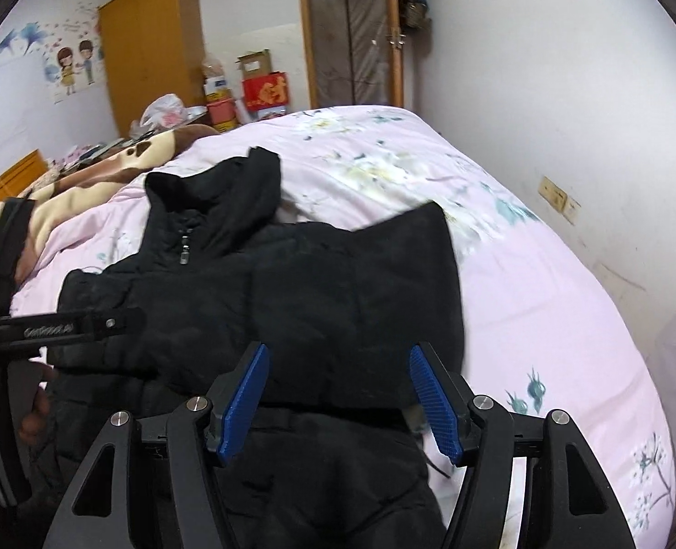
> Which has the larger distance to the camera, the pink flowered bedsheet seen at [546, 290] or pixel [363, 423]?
the pink flowered bedsheet seen at [546, 290]
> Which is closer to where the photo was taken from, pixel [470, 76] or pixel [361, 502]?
pixel [361, 502]
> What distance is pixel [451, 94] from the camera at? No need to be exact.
approximately 62 inches
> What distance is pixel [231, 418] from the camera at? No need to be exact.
approximately 3 inches
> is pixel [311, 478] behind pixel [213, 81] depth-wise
no
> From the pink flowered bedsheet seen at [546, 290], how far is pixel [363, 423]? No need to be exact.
approximately 9 inches
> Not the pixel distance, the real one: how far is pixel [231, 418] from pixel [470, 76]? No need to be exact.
approximately 76 inches
